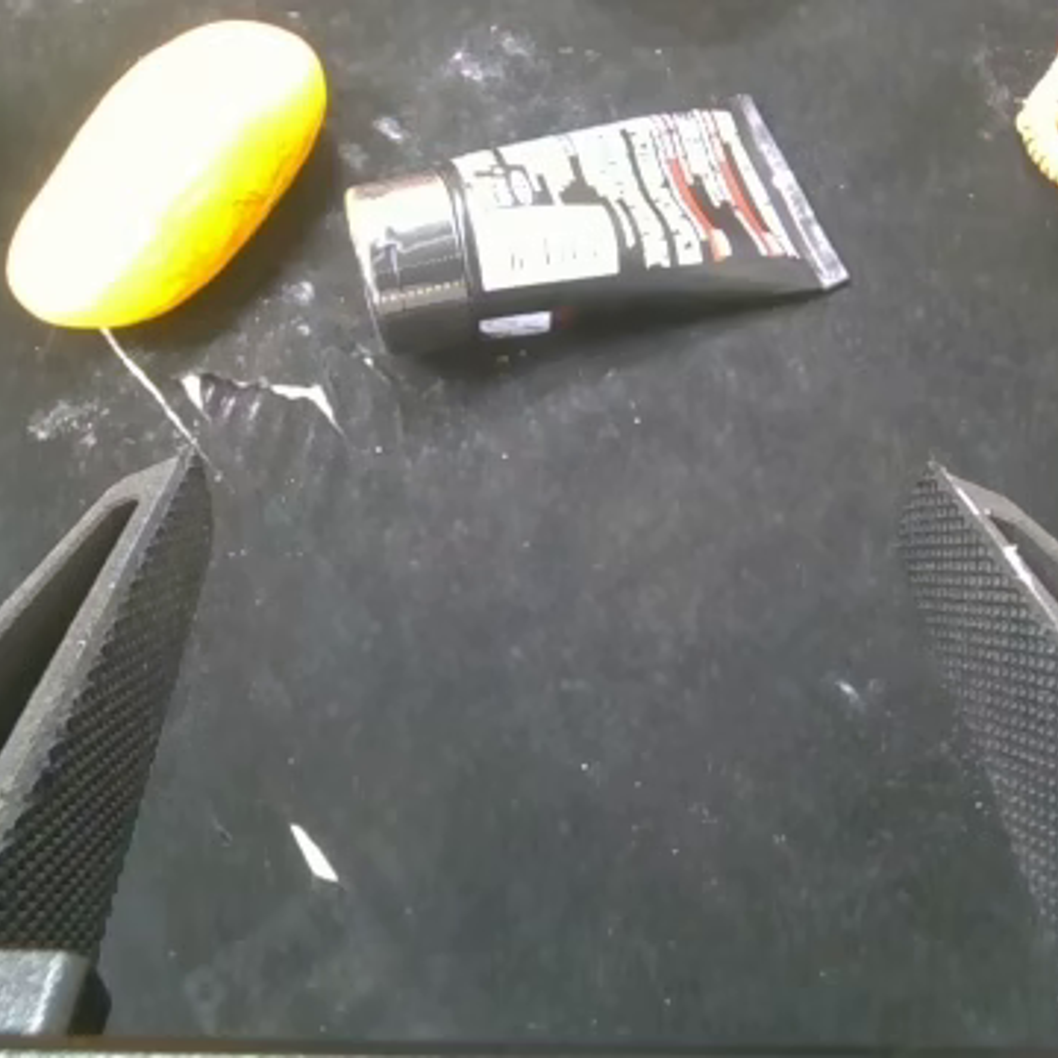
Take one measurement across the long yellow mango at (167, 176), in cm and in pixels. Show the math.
Real size ≈ 6.1 cm
Edges: (89, 118), (249, 238)
Size in pixels = √((249 - 89)² + (238 - 118)²) = 200 px
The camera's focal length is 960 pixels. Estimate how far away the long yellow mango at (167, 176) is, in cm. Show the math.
Distance from the camera = focal length · real size / size in pixels = 960 · 6.1 / 200 = 29.3 cm
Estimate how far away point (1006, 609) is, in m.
0.100
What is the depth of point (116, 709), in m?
0.095
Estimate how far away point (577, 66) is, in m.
0.317
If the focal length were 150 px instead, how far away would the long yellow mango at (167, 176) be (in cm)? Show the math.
Distance from the camera = focal length · real size / size in pixels = 150 · 6.1 / 200 = 4.6 cm
